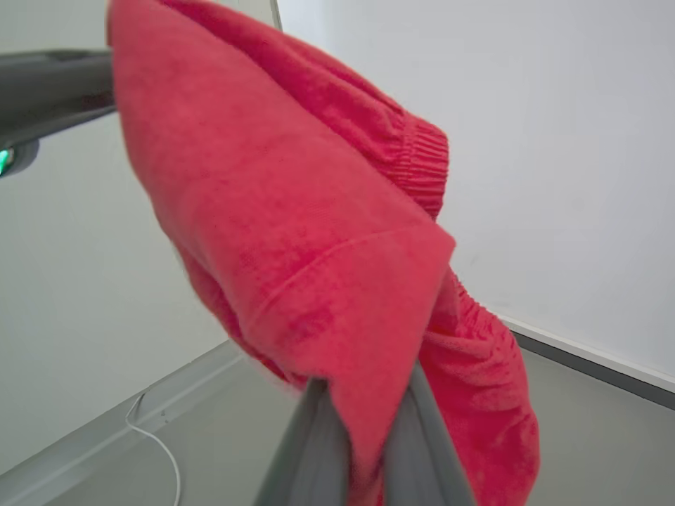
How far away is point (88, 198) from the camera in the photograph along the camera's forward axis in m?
0.58

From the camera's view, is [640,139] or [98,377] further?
[98,377]

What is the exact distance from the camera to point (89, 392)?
61.3cm

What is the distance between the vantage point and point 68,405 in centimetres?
59.4

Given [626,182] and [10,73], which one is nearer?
[10,73]

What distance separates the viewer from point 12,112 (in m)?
0.08

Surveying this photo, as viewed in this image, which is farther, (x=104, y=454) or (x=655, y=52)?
(x=104, y=454)

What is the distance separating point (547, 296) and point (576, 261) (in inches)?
3.27

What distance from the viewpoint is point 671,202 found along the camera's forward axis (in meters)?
0.38

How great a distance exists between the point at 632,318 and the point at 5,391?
971mm

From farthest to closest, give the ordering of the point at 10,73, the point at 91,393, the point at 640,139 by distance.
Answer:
the point at 91,393 → the point at 640,139 → the point at 10,73

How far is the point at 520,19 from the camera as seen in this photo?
1.486 ft

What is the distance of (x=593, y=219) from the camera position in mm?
461

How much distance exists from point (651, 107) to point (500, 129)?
0.19 m

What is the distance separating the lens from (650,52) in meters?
0.35

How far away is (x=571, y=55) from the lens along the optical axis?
0.42m

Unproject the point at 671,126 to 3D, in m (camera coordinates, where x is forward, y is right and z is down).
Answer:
(0.363, 0.390, -0.151)

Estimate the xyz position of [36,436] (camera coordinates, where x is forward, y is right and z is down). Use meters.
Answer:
(0.572, -0.499, 0.304)

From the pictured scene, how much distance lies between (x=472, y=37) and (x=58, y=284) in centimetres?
74.0

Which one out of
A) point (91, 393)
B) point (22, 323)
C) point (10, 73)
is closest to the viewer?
point (10, 73)

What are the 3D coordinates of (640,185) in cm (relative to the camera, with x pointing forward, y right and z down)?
(40.4, 38.8, -8.9)

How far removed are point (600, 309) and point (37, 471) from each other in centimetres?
97.5

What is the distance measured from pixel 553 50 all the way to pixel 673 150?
19.6 cm
